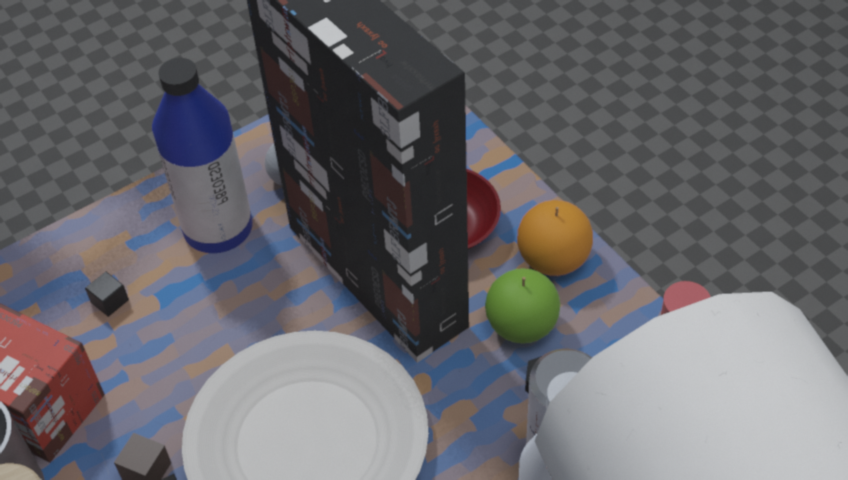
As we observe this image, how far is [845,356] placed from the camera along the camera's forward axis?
6.052ft

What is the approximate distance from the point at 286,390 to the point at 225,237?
0.16 metres

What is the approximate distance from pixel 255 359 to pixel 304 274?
0.340 feet

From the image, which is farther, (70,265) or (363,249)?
(70,265)

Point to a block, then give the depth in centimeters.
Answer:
(142, 459), 98.8 centimeters

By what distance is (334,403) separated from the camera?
3.417 ft

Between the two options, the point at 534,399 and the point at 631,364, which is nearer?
the point at 631,364

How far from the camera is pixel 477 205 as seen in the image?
1.16m

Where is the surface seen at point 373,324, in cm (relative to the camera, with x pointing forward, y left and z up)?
(109.3, 4.3, -7.2)

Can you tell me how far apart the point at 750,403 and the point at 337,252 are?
0.73 metres

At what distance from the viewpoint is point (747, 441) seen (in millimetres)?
368

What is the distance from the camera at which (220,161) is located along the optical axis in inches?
41.93

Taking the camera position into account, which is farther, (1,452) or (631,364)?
(1,452)

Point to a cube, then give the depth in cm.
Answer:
[107, 294], 109.4 cm

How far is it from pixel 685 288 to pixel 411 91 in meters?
0.22

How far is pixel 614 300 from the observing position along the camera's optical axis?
109.9 cm

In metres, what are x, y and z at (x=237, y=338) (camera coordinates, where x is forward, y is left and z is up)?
(1.089, 0.158, -0.084)

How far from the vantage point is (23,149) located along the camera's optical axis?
7.079 feet

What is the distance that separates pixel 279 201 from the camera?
1.18 meters
